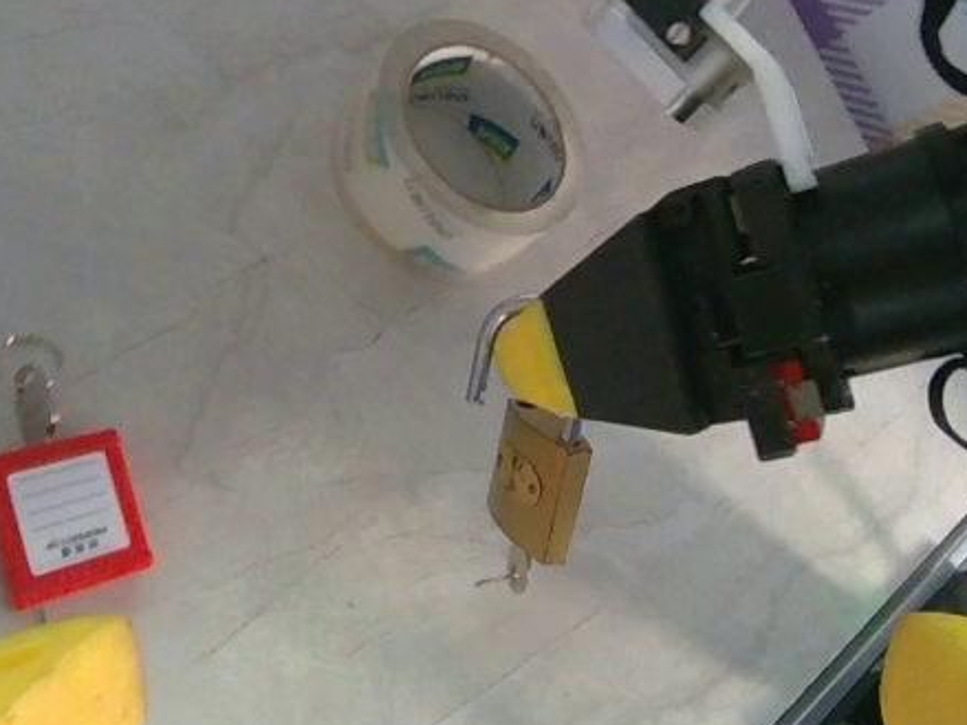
If the red padlock at (62, 516) drifted to the left in the image and the small key at (516, 574) didn't move, would the two get closer horizontally?

no

Is this statement false or true: the red padlock at (62, 516) is not to the left of the shackle?

false

